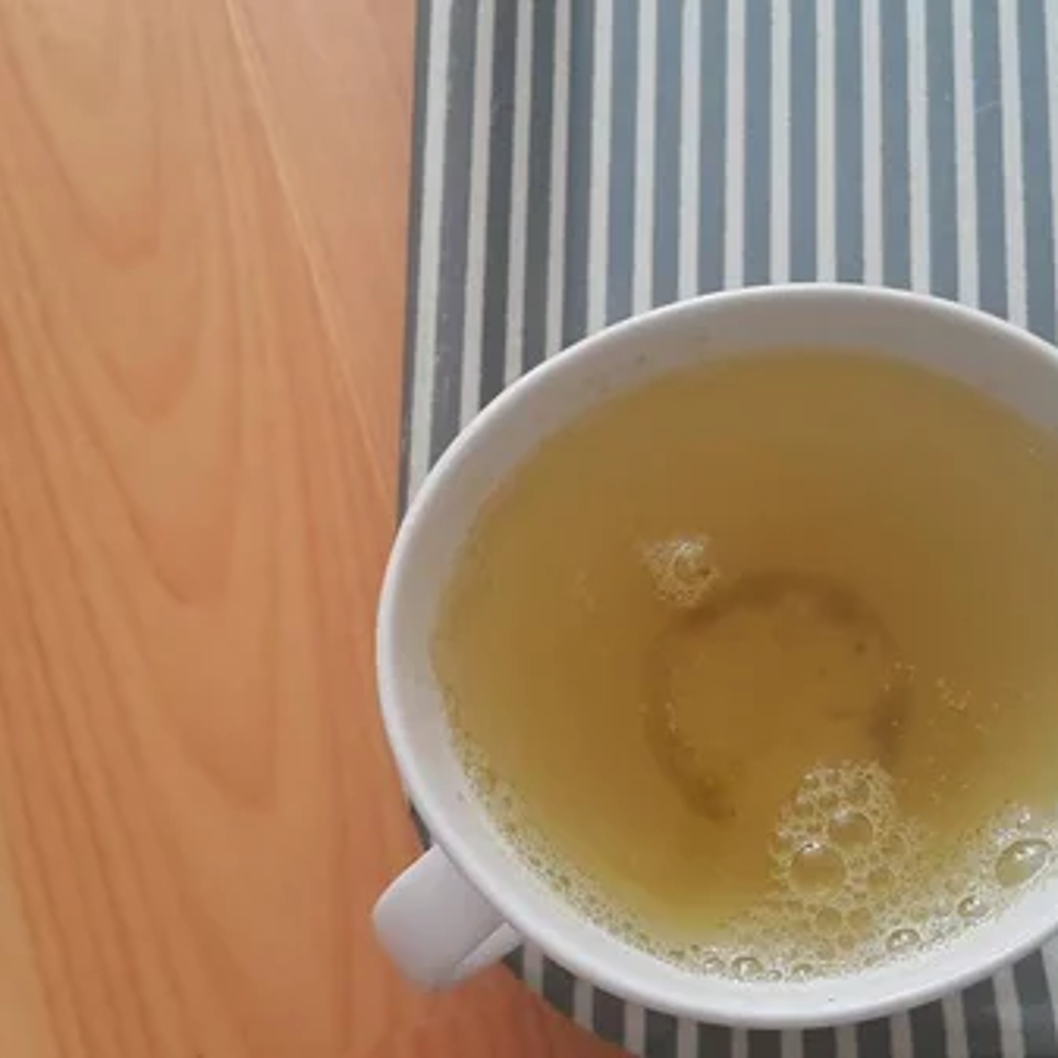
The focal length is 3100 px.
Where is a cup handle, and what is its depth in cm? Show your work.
Position in the image: (441, 924)
Edges: (387, 886), (491, 962)
Size in the image = sqrt((491 - 387)**2 + (962 - 886)**2) = 129 px
Real size ~ 1.4 cm
Depth = focal length * real size / size in the image = 3100 * 1.4 / 129 = 33.6 cm
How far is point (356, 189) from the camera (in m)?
0.407
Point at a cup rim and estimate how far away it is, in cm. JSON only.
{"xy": [880, 999], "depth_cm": 33.3}
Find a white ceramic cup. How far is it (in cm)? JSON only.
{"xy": [707, 331], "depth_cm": 36.0}
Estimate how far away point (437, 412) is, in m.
0.388
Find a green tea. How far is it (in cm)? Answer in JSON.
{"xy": [792, 660], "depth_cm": 38.5}
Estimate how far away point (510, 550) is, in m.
0.370
